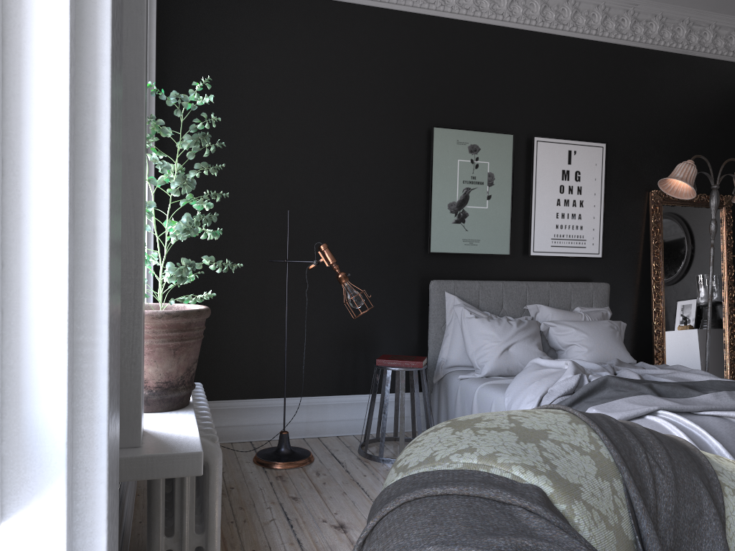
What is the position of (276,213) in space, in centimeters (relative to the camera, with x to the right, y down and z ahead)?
(-72, -59, 503)

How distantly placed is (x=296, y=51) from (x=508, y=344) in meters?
2.83

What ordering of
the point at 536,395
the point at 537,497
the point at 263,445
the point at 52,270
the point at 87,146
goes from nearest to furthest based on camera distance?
the point at 52,270 < the point at 87,146 < the point at 537,497 < the point at 536,395 < the point at 263,445

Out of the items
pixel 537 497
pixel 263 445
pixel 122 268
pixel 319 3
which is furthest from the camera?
pixel 319 3

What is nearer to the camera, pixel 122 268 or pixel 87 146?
pixel 87 146

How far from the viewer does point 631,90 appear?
6001mm

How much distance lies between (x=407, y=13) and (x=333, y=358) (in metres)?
2.93

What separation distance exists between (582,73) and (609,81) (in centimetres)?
30

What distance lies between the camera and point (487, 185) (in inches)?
218

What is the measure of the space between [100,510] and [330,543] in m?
2.79

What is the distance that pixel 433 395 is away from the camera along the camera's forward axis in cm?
527

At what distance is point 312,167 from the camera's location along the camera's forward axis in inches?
201

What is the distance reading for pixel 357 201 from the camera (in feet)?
17.2

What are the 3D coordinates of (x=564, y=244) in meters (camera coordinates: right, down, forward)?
(1.79, -0.40, 5.79)

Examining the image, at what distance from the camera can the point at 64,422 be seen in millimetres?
576

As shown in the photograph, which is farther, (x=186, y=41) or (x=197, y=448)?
(x=186, y=41)

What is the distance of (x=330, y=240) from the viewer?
5176 mm

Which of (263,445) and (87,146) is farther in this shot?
(263,445)

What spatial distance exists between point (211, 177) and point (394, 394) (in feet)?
7.59

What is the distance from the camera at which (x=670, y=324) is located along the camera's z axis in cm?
609

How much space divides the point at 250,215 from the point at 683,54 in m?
4.48

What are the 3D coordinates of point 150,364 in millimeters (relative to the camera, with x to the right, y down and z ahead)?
(-702, 248, 2058)

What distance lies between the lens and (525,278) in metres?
5.74
